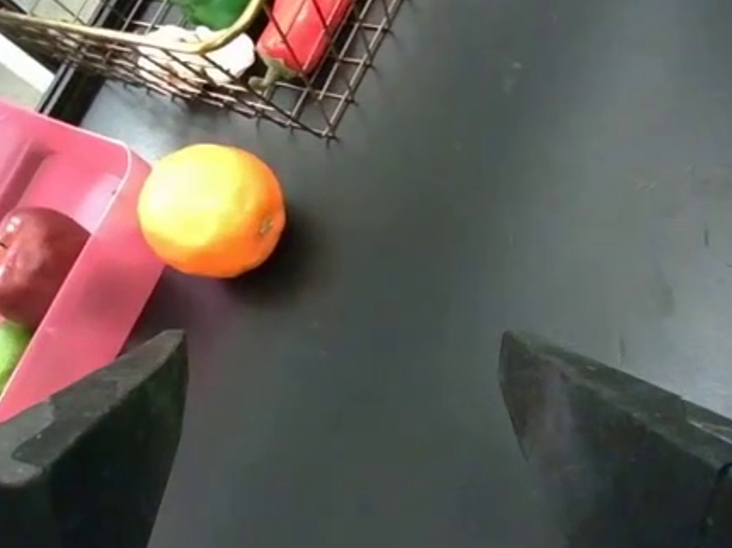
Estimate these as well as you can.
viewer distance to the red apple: 29.7 cm.
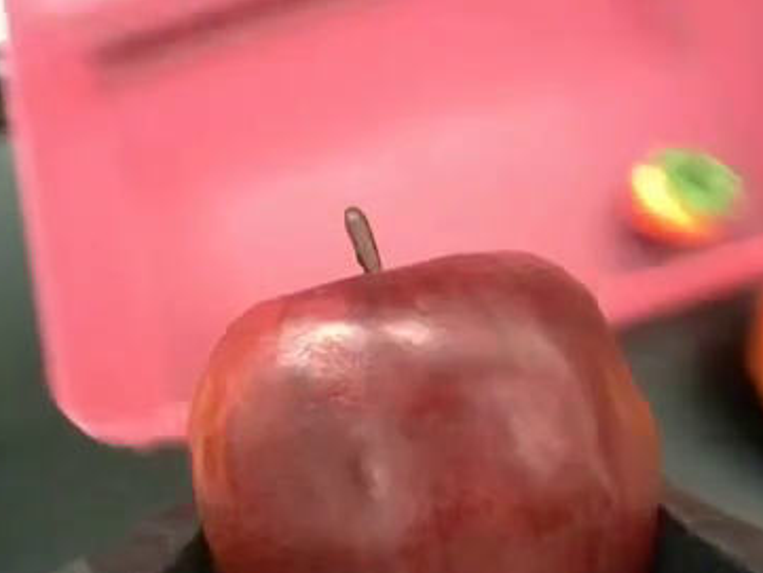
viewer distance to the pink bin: 28.6 cm.
